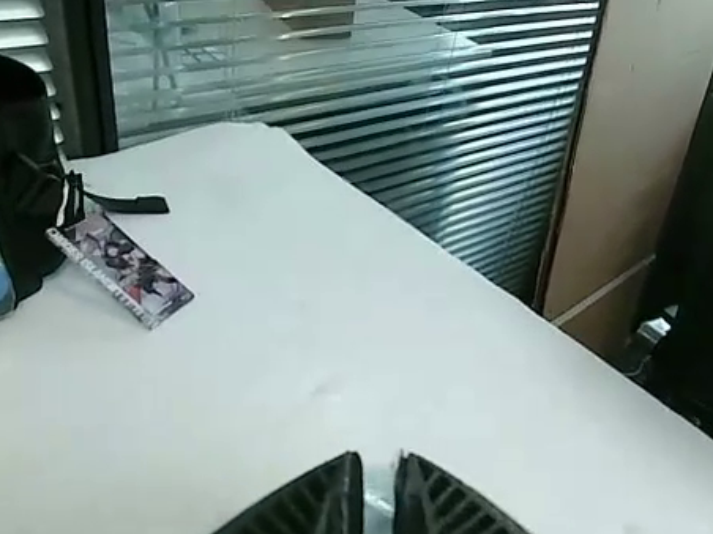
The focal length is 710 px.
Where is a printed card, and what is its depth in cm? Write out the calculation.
Pixel: (125, 268)
Edges: (74, 226), (172, 312)
Size in pixels = √((172 - 74)² + (312 - 226)²) = 130 px
True size ≈ 9.4 cm
Distance from the camera = focal length · true size / size in pixels = 710 · 9.4 / 130 = 51.3 cm
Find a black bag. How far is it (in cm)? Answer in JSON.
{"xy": [7, 155], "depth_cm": 45.3}
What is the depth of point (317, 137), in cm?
90.0
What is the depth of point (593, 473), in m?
0.491
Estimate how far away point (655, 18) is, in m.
1.128
